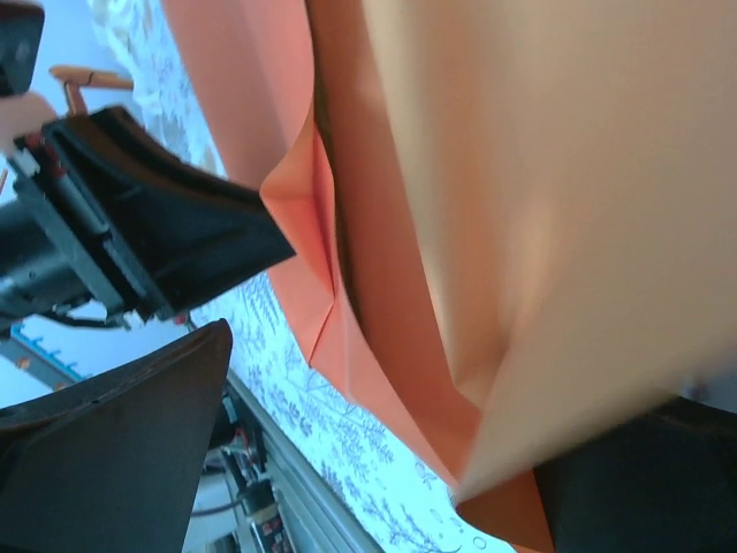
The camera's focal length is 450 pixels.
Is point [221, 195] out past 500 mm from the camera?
No
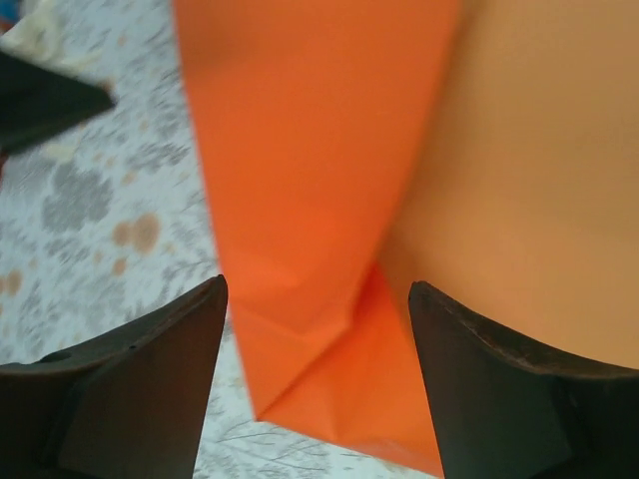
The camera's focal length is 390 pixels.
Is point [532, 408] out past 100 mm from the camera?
No
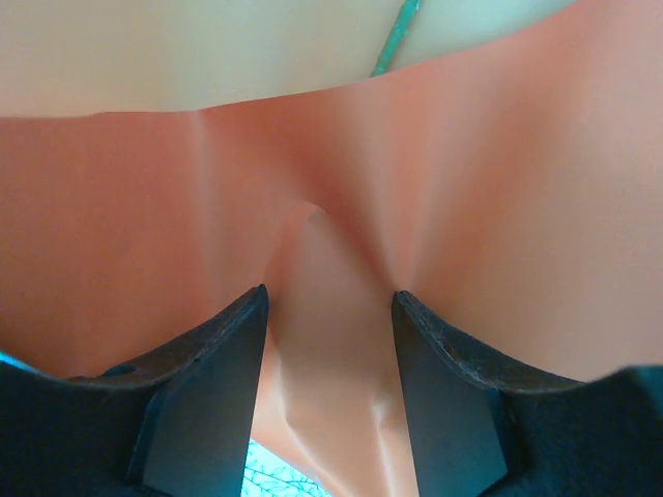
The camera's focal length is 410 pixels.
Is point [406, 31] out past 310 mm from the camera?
No
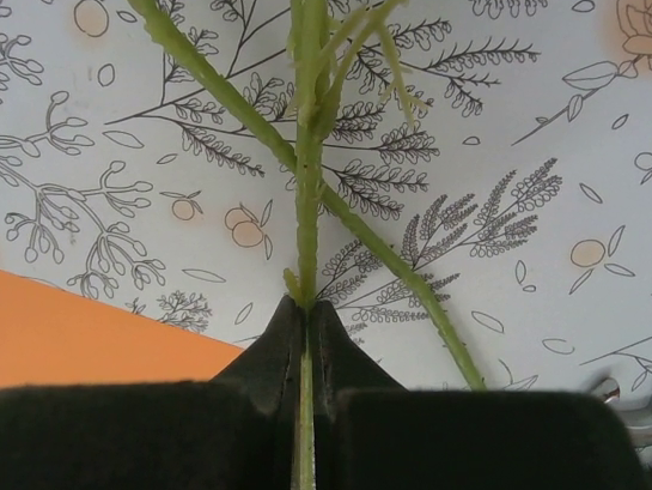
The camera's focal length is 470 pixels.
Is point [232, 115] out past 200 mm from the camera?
No
